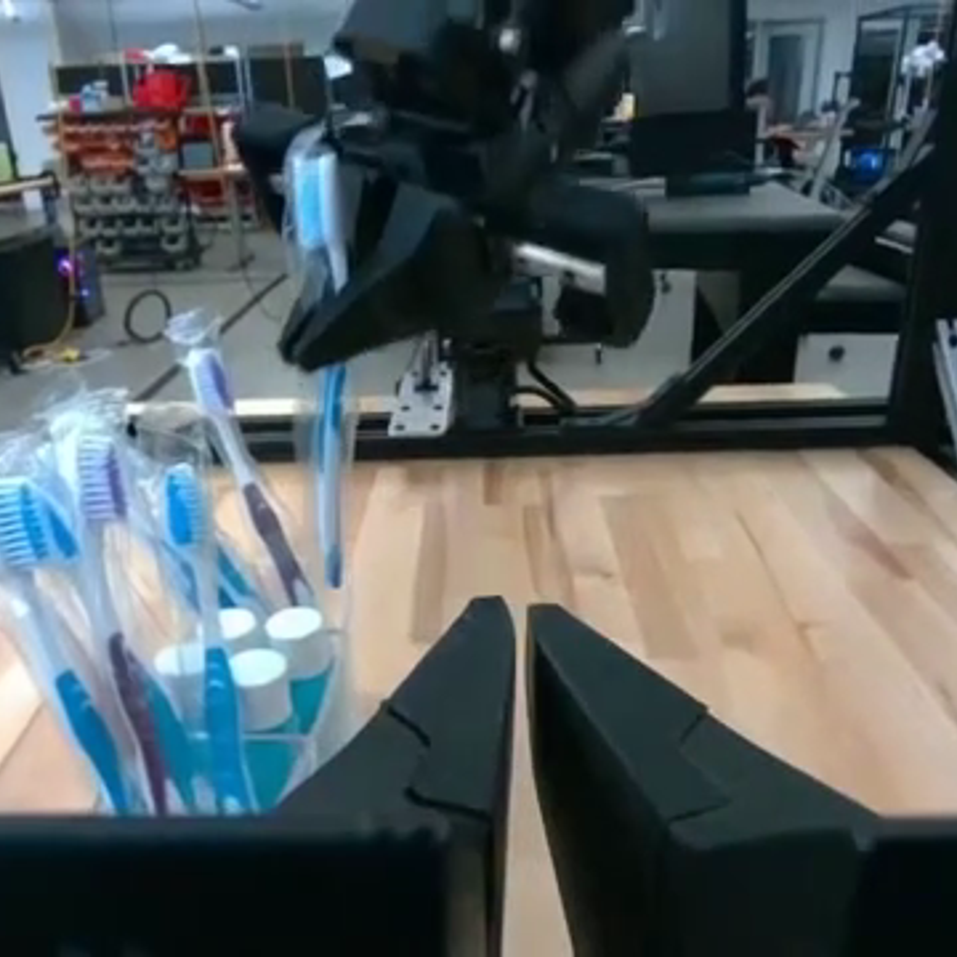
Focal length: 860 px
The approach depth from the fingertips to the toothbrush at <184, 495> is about 180 mm.
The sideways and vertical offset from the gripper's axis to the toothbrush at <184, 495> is 98 mm to the left and 48 mm down.
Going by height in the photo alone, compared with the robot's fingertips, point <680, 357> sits higher.
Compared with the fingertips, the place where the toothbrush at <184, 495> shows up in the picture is higher.
